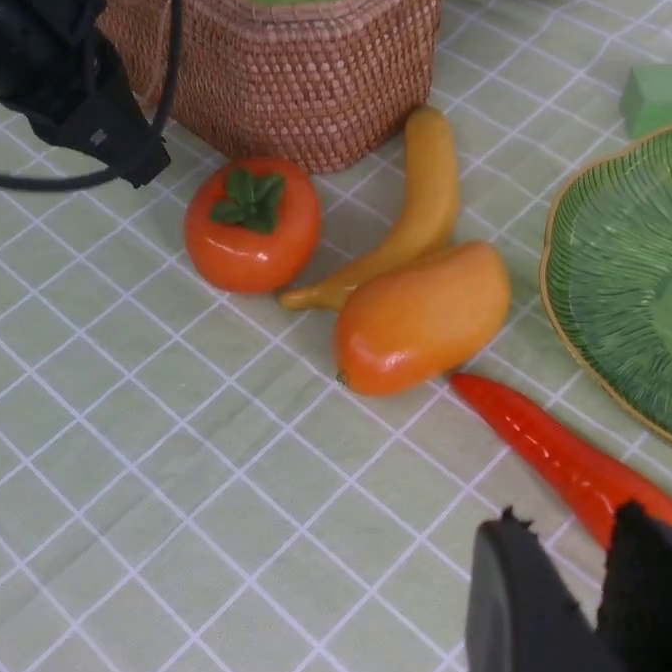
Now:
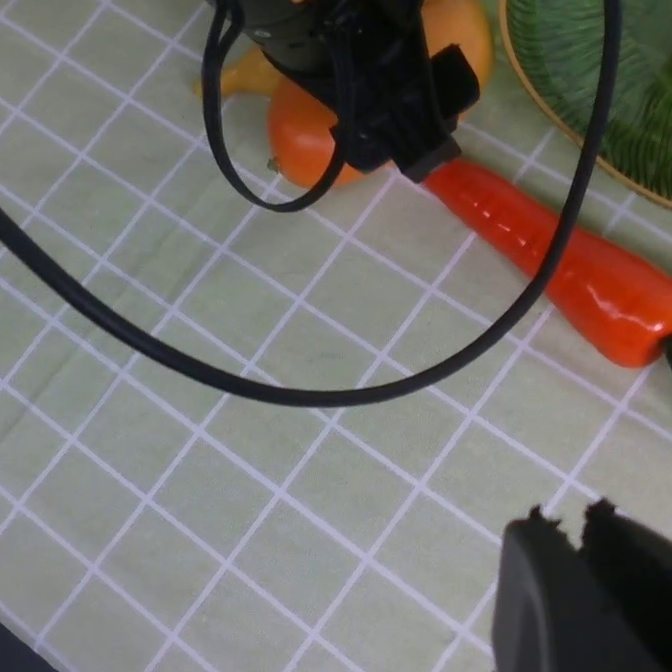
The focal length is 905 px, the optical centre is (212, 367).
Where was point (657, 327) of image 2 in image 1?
hidden
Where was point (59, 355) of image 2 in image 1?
[133, 496]
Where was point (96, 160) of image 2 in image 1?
[188, 342]
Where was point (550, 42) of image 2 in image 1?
[577, 307]
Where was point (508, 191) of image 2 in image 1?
[539, 415]
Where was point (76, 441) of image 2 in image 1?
[137, 574]
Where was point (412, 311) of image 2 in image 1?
[450, 504]
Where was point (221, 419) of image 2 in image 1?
[271, 573]
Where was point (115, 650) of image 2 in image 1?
out of view
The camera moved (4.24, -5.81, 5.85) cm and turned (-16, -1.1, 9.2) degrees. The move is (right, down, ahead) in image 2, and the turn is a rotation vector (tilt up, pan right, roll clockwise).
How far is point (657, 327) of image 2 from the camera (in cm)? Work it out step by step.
In image 1: hidden, so can't triangulate
Depth ~ 36.9 cm
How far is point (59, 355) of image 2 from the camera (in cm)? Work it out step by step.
In image 1: (133, 496)
Lens distortion: small
Corrected for the turn = (133, 496) rotated by (16, 1.1, -9.2) degrees = (152, 252)
Disparity in y = 252 - 355 = -103 px
Pixels from centre = 252 - 367 = -115 px
Depth = (focal length * move down - pixels from centre * move ahead) / disparity = (905 * (-5.81) - (-115) * 5.85) / (-103) = (-5258.05 - (-672.75)) / (-103) = -4585.3 / (-103) = 44.5 cm
